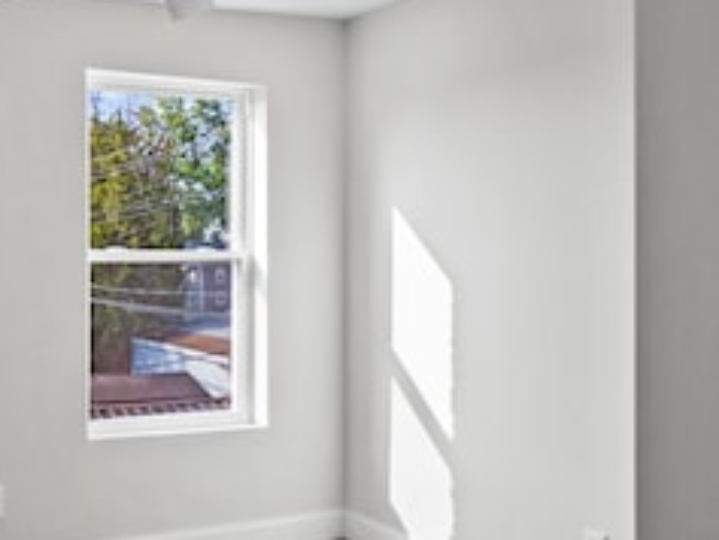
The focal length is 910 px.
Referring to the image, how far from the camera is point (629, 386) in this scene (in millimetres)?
3421

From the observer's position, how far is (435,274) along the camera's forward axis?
418 cm

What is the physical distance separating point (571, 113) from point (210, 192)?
1696mm

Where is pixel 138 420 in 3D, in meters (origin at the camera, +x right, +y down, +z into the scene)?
(-1.04, 0.70, 4.13)

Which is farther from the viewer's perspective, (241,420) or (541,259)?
(241,420)

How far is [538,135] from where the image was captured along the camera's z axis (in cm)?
374

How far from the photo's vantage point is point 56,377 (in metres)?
3.76

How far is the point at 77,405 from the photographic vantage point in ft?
12.5

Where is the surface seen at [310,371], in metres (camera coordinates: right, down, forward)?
(-0.27, 0.50, 4.61)

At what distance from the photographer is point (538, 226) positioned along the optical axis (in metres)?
3.74

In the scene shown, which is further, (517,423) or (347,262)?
(347,262)

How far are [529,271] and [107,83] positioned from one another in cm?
197

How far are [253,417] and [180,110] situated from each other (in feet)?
5.07

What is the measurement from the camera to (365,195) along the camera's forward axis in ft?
15.0

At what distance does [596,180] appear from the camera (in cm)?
354

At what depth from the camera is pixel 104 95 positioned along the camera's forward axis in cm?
404

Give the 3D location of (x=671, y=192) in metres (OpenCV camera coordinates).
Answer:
(0.37, -0.10, 1.27)

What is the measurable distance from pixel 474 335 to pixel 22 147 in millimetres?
2054

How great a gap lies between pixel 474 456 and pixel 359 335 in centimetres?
90

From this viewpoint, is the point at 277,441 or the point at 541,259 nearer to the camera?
the point at 541,259

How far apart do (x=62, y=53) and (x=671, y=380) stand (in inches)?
125
